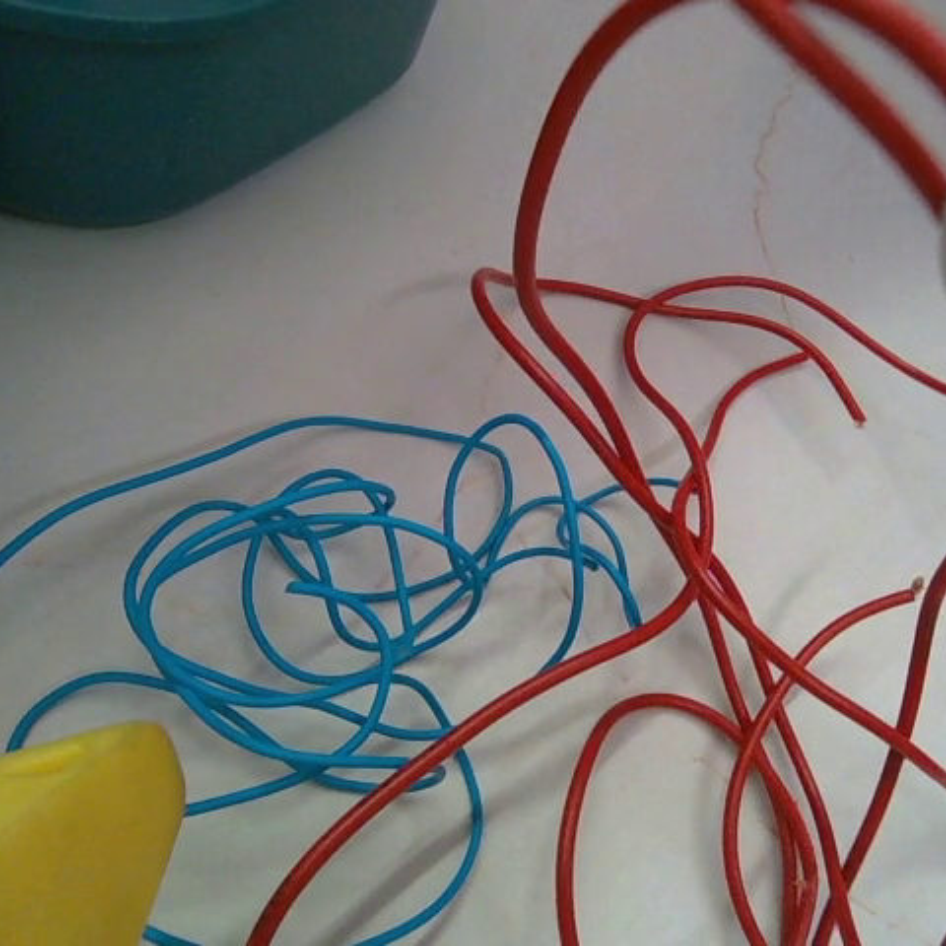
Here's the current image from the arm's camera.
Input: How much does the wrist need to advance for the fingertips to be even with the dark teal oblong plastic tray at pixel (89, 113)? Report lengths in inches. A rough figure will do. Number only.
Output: 3
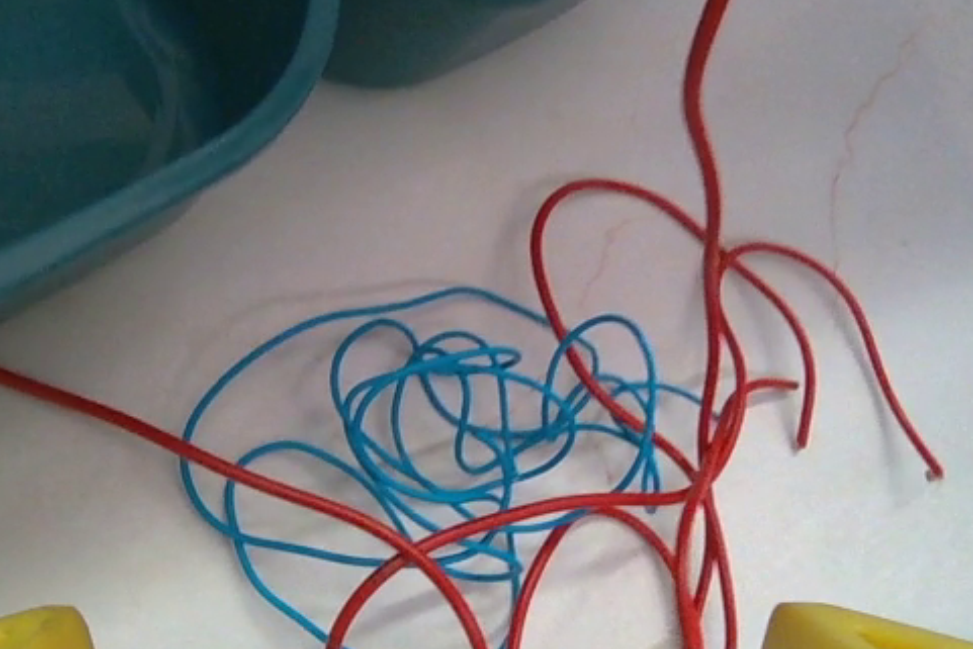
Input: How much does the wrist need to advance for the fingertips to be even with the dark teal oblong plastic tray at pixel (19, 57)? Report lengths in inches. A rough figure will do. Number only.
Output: 5
